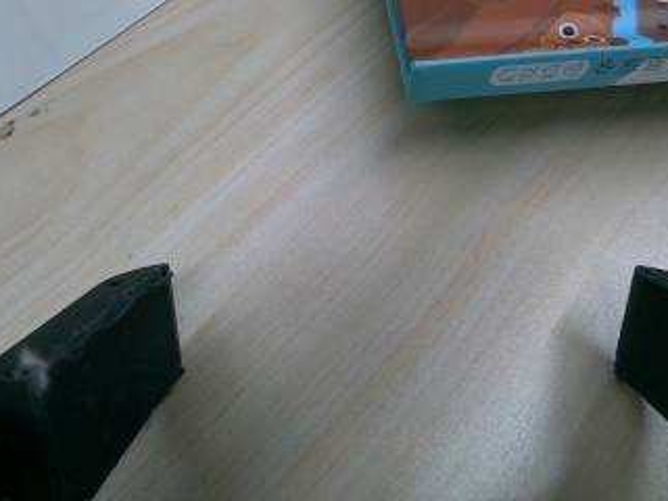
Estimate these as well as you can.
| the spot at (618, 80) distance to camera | 92 millimeters. |
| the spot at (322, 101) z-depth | 129 millimeters. |
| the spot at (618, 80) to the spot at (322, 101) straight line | 74 millimeters. |
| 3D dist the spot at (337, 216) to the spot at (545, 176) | 55 millimeters. |
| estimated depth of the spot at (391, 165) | 118 millimeters. |
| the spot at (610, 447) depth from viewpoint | 86 millimeters. |
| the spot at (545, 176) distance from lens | 115 millimeters. |
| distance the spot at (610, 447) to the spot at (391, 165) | 79 millimeters. |
